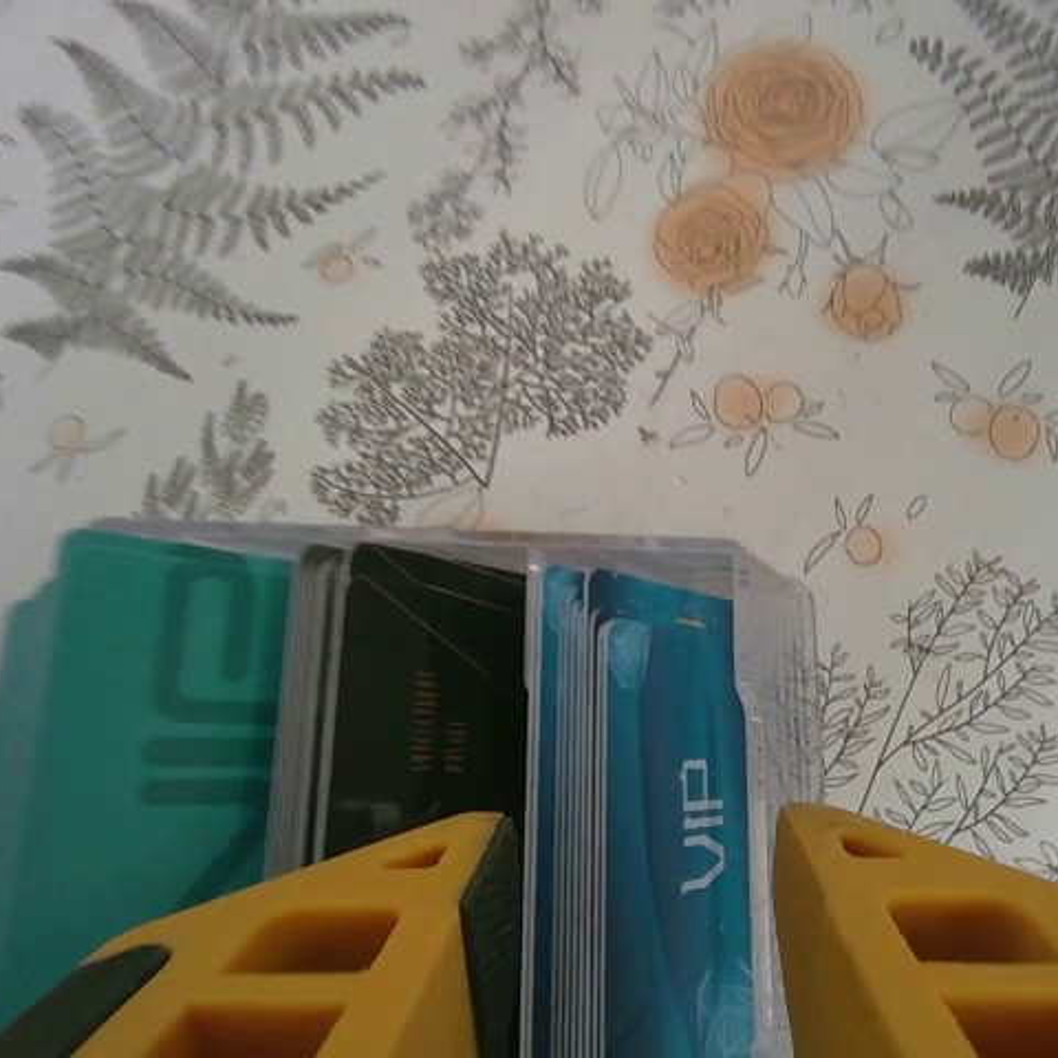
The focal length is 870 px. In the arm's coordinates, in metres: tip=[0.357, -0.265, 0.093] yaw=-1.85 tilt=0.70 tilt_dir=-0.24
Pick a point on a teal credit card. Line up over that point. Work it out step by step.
Teal credit card: at (128, 759)
Spot straight below the gripper: (655, 825)
Gap right in the picture ≈ -0.073 m
Gap up in the picture ≈ 0.010 m
Picture right, in the arm's axes = (cos(yaw), sin(yaw)) = (cos(-1.85), sin(-1.85)) = (-0.276, -0.961)
Picture up, in the arm's axes = (-sin(yaw), cos(yaw)) = (0.961, -0.276)
Move = gap right · picture right + gap up · picture up = -0.073 · (-0.276, -0.961) + 0.010 · (0.961, -0.276) = (0.030, 0.067) m
New position = tip + move = (0.357, -0.265) + (0.030, 0.067) = (0.387, -0.198) m
Distance to move = √(0.030² + 0.067²) = 0.073 m
Lined up already (within 0.02 m)? 0.073 ≥ 0.02, so no
